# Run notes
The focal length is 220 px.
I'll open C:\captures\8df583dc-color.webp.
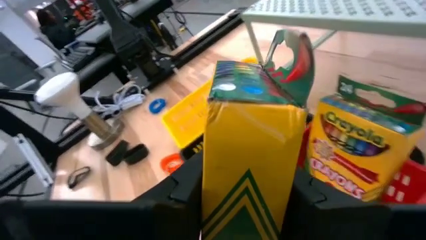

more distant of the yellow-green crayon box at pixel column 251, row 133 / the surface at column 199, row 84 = surface at column 199, row 84
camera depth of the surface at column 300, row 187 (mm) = 67
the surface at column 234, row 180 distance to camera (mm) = 71
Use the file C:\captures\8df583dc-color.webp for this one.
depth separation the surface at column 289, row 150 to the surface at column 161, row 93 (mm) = 538
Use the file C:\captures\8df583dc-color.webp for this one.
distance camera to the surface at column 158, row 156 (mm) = 413
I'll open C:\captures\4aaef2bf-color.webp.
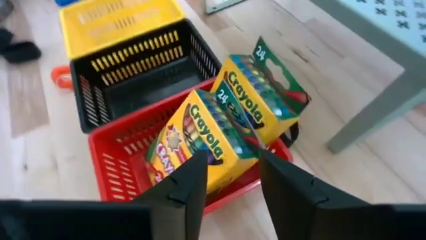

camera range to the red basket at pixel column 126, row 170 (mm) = 226
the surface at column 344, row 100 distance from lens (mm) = 271
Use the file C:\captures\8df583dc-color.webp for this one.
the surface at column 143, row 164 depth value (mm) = 416
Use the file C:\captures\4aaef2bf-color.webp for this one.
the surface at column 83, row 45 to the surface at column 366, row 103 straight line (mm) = 392
